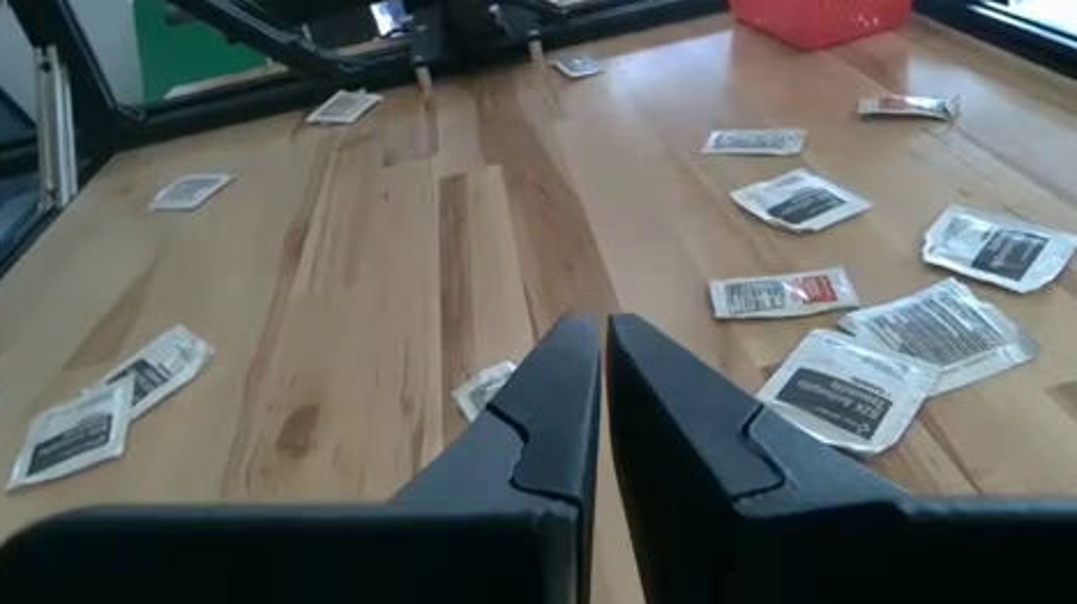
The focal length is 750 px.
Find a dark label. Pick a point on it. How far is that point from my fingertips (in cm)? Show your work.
Where the fingertips would meet: at (612, 341), depth ≈ 10.9 cm
Dark label: at (824, 395), depth ≈ 28.3 cm
Forward = object depth − fingertip depth = 28.3 − 10.9 = 17.4 cm
Right of the fingertips ≈ 9.7 cm
Down from the fingertips ≈ 5.0 cm
Total distance = √(forward² + right² + down²) = √(17.4² + 9.7² + 5.0²) = 20.5 cm
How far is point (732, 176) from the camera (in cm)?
44.5
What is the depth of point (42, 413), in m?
0.37
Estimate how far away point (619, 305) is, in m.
0.36
